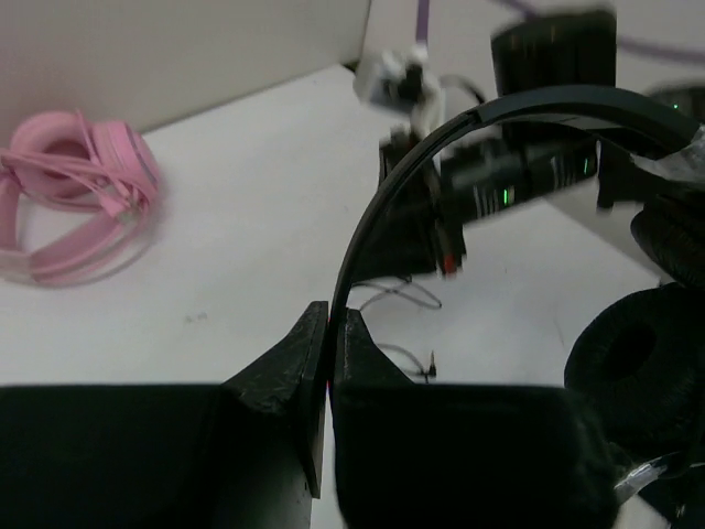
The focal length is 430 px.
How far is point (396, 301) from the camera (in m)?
0.541
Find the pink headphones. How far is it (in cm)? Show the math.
Pixel: (116, 170)
Edges: (79, 115), (79, 278)
Span in the image = 278 − 115 = 163 px
Actual span ≈ 18.6 cm
Distance = focal length × actual span / span in the image = 430 × 18.6 / 163 = 49.1 cm
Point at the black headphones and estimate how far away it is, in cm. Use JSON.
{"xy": [635, 363], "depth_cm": 16.4}
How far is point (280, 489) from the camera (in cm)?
6.3
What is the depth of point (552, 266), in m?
0.627
